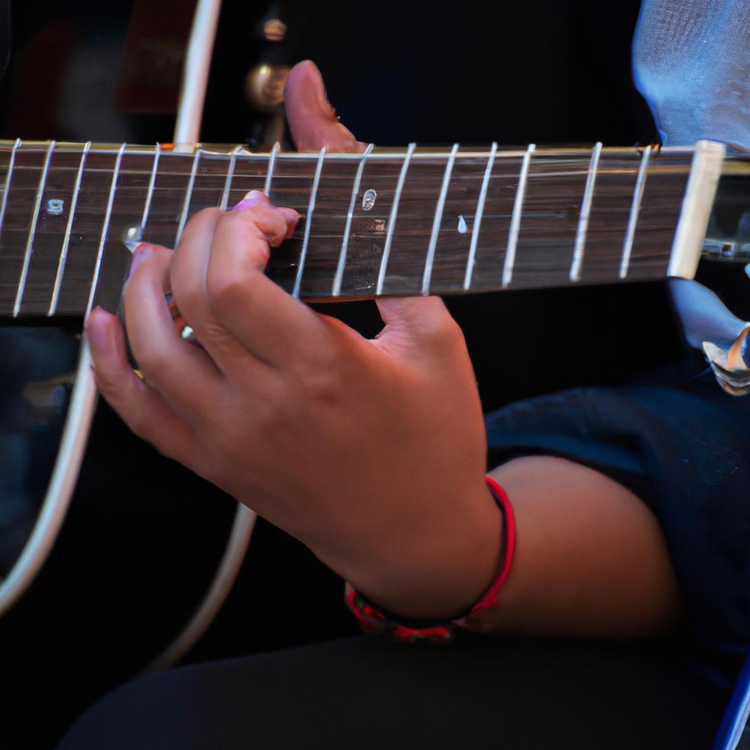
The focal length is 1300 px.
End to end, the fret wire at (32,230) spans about 5.7 centimeters.
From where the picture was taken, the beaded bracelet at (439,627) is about 39.0 centimeters away.
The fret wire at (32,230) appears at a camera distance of 40.9 centimeters.
